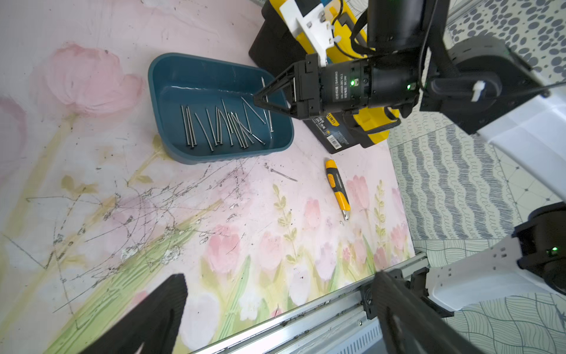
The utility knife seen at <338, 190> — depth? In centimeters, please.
51.9 cm
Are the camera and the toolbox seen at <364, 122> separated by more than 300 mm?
yes
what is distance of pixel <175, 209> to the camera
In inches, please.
12.3 in
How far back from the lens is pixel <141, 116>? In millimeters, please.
316 mm
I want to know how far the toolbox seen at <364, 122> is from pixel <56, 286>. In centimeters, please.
53.1 cm
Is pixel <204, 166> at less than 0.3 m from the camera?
no
